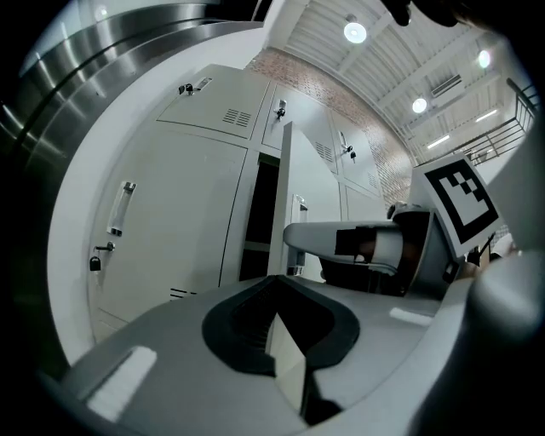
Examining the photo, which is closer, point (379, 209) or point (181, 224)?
point (181, 224)

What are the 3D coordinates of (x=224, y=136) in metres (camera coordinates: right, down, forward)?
(-0.116, -0.191, 0.267)

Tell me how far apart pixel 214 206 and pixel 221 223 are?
0.117 ft

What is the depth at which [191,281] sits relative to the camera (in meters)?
0.186

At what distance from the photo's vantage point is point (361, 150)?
1.661 ft

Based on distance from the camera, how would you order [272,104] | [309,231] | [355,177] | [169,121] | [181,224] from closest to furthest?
[309,231] < [181,224] < [169,121] < [272,104] < [355,177]

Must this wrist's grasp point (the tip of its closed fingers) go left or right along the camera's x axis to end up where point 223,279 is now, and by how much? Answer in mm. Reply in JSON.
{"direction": "left", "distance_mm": 96}

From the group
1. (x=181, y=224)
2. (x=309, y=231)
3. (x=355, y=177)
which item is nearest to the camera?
(x=309, y=231)

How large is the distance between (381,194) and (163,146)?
79.0cm

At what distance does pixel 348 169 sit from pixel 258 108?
370 millimetres

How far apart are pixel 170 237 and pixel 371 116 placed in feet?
13.829

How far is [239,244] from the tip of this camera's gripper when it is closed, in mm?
140

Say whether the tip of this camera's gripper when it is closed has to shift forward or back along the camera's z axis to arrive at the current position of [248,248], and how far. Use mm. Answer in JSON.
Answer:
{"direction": "forward", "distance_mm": 127}

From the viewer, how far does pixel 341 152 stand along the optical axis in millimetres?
423

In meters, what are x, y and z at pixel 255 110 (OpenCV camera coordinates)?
(-0.052, -0.323, 0.322)

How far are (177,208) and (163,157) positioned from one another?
0.121 m

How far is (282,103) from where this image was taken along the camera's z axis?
14.76 inches

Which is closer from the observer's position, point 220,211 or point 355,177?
point 220,211

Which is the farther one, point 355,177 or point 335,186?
point 355,177

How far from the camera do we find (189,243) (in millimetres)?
199

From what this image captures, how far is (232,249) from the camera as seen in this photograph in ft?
0.736

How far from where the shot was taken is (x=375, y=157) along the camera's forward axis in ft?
4.890

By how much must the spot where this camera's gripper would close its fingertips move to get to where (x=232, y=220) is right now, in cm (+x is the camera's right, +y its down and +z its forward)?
(-8.4, -4.7, 12.6)

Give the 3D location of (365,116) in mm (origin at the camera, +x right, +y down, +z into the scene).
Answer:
(1990, -2161, 1973)

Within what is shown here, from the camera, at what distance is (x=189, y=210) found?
210 millimetres

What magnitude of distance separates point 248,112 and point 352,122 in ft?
6.939

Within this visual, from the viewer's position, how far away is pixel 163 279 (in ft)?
0.551
